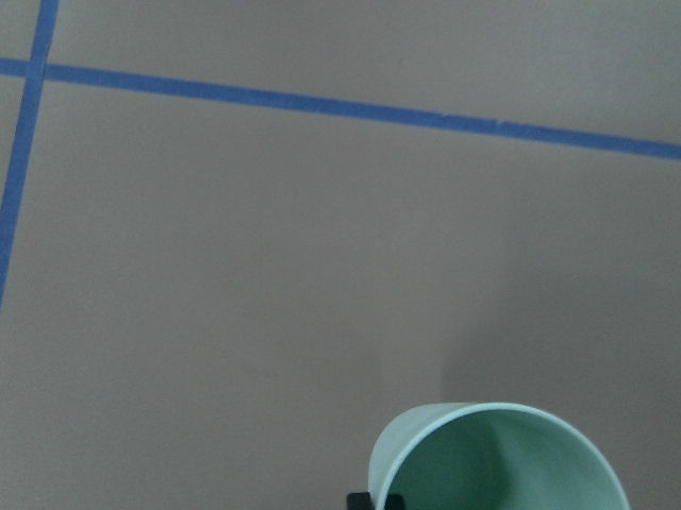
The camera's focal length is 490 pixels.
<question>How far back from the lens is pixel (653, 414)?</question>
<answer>26.6 centimetres</answer>
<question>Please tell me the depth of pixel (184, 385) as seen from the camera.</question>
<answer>25.0 centimetres</answer>
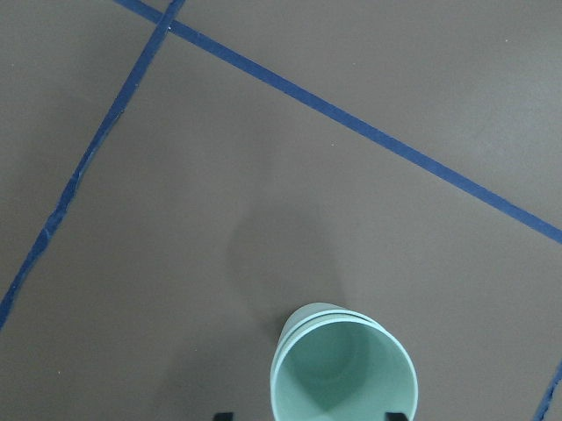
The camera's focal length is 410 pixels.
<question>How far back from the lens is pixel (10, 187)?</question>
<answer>29.9 centimetres</answer>
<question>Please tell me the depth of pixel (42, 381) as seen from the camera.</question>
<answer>29.7 centimetres</answer>
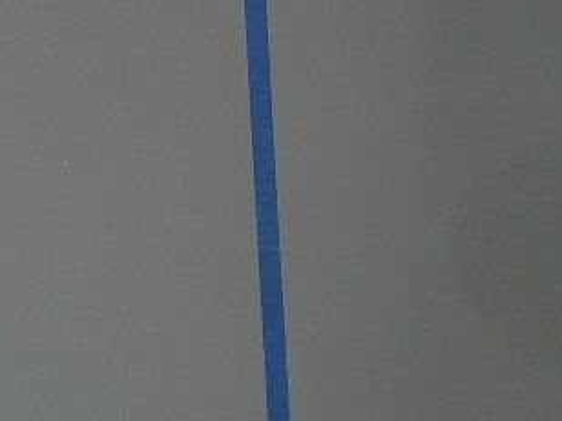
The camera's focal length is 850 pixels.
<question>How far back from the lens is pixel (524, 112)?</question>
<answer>39.8 centimetres</answer>
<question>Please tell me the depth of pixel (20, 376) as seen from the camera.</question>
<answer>37.3 centimetres</answer>
